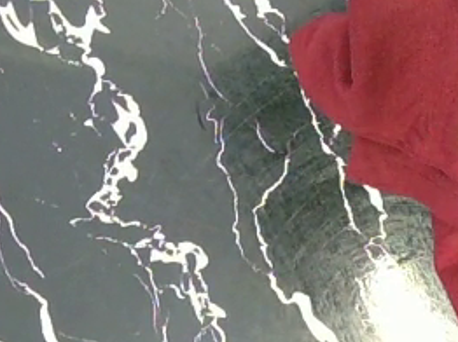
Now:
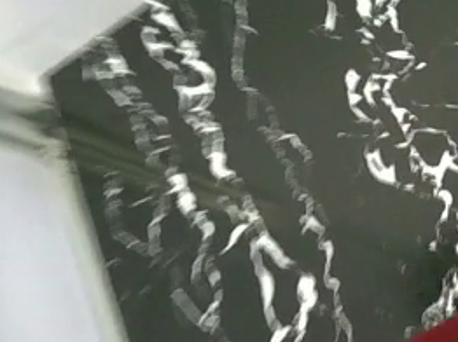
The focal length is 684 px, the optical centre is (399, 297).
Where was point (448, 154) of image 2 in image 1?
[93, 12]
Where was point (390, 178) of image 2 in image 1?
[31, 41]
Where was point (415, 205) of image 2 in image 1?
[63, 74]
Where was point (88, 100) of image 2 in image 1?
out of view
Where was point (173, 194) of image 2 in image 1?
out of view
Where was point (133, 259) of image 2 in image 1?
out of view
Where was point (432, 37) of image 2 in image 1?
out of view
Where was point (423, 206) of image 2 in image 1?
[73, 76]
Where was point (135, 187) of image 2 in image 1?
out of view
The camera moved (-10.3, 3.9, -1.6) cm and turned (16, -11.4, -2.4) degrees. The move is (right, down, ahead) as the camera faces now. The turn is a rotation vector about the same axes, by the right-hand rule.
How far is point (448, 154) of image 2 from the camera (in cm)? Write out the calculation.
In image 1: (93, 12)
Lens distortion: too large to triangulate
Depth ≈ 39.8 cm
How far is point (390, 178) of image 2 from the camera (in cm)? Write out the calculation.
In image 1: (31, 41)
Lens distortion: too large to triangulate
Depth ≈ 40.9 cm
